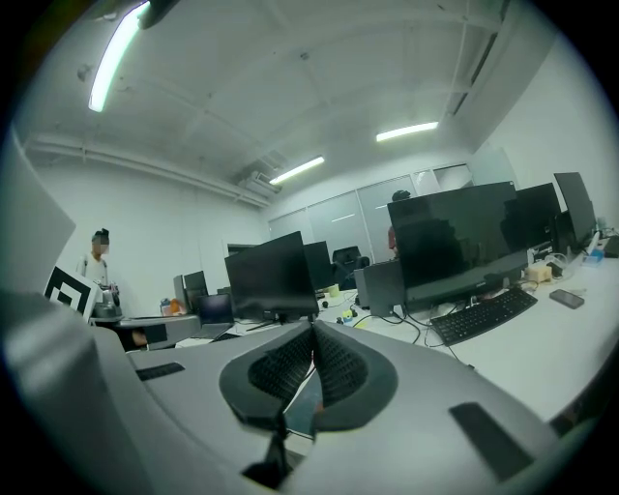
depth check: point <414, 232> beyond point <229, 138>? No.
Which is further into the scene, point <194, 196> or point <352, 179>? point <352, 179>
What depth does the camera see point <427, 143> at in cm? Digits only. 264
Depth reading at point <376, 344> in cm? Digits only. 7
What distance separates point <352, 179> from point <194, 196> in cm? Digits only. 372
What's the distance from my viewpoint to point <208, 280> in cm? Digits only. 258
